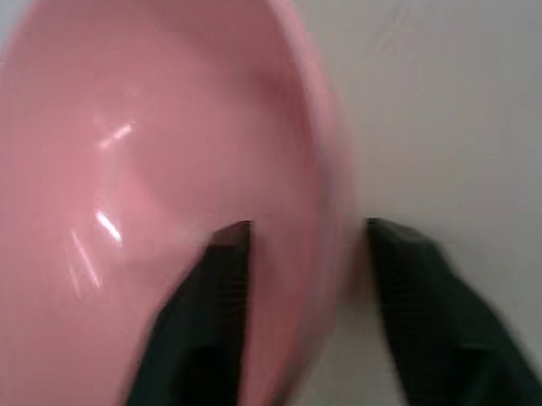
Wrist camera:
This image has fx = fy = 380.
I'd like the distance from the camera to the point at x=59, y=253. Report lengths in mm.
151 mm

So how far away from us is the point at x=360, y=45 in this picture? Report lengths in mm.
112 mm

Find the depth of the point at x=107, y=252. Report lengths in mm.
151 mm

How far away does the point at x=101, y=141 sit from the point where this was shot? Report lengths in mm.
146 mm

i need the depth for the point at x=118, y=231
Report lengths in mm.
150 mm

Any idea how far the point at x=15, y=304 is from the point at x=118, y=231? Report lengths in mm.
45 mm

What's the length of the vector from the point at x=107, y=252 to the point at x=360, y=45? Report lengths in mm.
122 mm

How far is the point at x=119, y=281 from me, looking through this camera? Report lengths in mm.
148 mm

